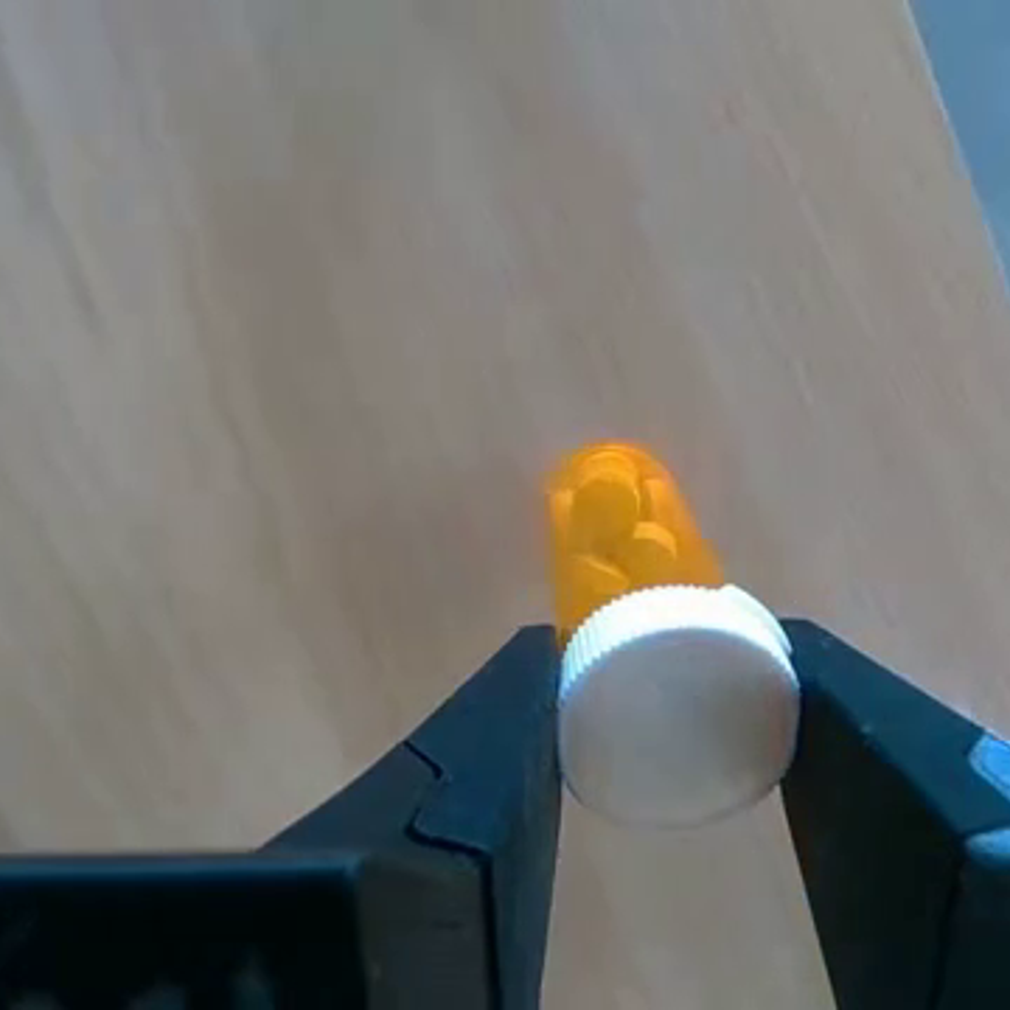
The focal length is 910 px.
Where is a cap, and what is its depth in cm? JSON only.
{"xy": [674, 663], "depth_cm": 8.8}
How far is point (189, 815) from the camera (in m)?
0.149
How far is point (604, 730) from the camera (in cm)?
8.9
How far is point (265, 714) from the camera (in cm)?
15.0
